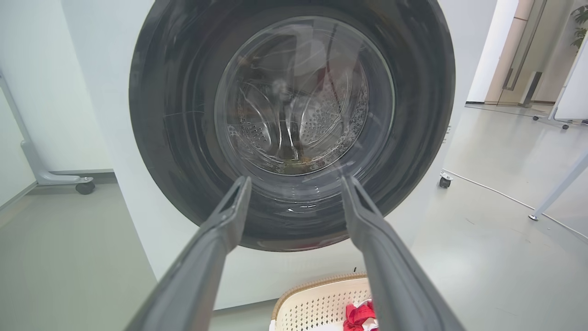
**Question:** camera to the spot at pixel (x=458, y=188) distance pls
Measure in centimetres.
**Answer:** around 118.5 centimetres

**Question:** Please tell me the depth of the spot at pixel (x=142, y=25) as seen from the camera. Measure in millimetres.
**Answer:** around 244 millimetres

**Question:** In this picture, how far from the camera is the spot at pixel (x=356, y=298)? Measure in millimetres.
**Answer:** around 498 millimetres

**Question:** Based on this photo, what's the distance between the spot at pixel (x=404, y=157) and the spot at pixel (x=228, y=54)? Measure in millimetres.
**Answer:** around 341 millimetres

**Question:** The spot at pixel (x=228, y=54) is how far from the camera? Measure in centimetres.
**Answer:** around 28.7 centimetres

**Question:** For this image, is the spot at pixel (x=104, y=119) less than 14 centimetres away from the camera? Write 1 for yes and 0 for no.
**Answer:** 0

